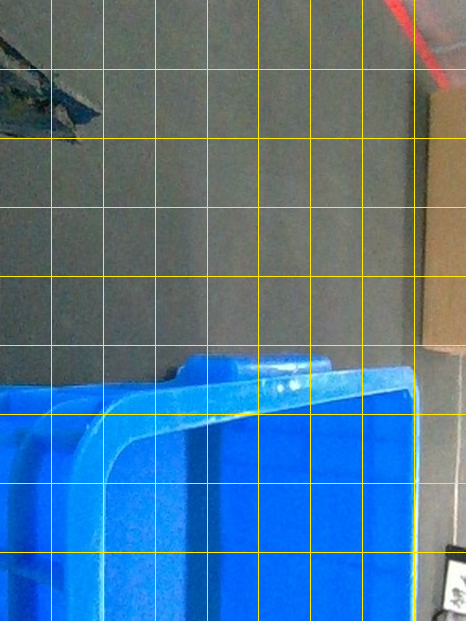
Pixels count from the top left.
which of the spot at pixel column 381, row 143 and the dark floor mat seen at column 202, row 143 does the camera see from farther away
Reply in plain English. The spot at pixel column 381, row 143 is farther.
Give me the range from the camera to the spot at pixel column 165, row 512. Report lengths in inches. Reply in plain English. 18.2 inches, roughly.
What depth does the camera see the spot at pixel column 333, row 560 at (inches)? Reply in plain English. It's 18.4 inches away.
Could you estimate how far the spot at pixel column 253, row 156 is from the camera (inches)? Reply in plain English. 24.7 inches.
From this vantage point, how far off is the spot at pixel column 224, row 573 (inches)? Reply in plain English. I'd say 20.3 inches.
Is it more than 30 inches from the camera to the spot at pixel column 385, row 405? No.
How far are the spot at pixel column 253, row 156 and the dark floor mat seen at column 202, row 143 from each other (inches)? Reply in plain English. Close to 3.6 inches.
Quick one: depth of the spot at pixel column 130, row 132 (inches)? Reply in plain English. Its depth is about 18.2 inches.
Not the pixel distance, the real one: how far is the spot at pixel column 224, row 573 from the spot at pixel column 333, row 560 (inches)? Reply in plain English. approx 3.9 inches
